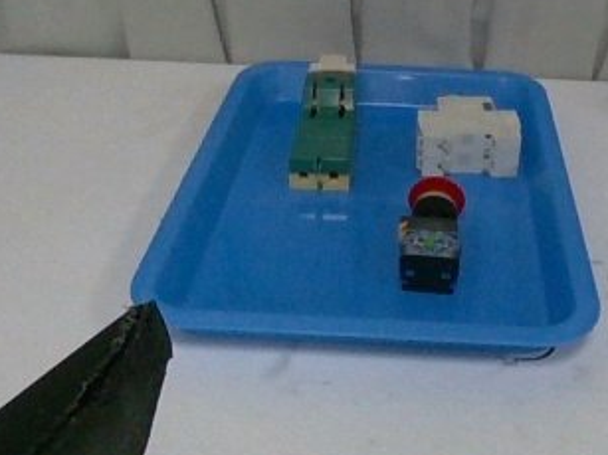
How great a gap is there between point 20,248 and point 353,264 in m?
0.219

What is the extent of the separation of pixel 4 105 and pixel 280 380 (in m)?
0.404

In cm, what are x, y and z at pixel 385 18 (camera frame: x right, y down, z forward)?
(7.2, -18.4, 68.1)

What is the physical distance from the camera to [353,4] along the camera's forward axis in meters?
0.687

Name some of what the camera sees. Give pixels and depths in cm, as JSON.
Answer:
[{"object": "tray", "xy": [244, 285], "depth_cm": 50.3}]

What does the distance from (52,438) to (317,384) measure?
1.199 feet

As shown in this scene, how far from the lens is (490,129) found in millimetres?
576

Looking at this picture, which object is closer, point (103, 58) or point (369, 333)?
point (369, 333)

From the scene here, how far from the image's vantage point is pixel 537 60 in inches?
27.09

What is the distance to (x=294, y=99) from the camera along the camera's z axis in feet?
2.263

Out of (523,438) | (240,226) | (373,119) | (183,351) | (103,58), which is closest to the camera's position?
(523,438)

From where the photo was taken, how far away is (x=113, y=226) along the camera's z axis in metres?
0.560

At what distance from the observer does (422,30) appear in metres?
0.684

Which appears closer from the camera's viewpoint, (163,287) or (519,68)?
(163,287)

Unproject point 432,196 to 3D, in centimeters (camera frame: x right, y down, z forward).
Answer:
(8.4, -2.0, 51.1)

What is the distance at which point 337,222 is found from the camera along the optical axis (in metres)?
0.552

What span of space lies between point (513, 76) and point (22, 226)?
404 mm

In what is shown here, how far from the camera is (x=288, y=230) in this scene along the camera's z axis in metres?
0.548
